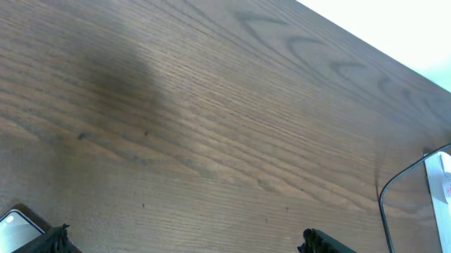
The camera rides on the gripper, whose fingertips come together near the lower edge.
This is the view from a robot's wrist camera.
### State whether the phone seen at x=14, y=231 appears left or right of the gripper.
I'm going with left.

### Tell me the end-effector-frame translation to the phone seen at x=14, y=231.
You'd move 5.4 inches to the left, 2.9 inches down and 3.3 inches forward.

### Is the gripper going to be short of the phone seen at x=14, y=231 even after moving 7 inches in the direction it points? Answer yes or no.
No.

